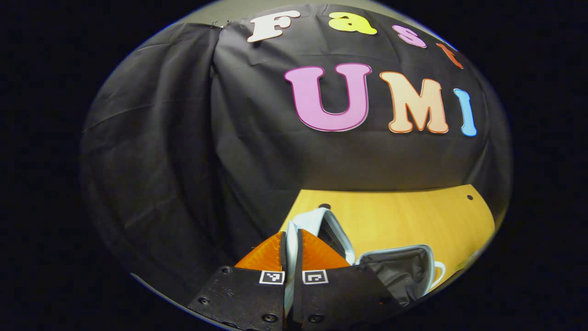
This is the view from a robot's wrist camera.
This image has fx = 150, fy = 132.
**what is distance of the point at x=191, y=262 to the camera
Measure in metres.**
0.396 metres.

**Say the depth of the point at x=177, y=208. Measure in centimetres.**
41.1 centimetres.

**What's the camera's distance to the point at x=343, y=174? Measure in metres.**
0.615 metres.

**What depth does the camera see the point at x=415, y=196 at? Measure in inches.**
19.4 inches.

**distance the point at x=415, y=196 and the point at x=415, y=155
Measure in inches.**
8.6 inches.

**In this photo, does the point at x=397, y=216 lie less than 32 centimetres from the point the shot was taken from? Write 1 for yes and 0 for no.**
0

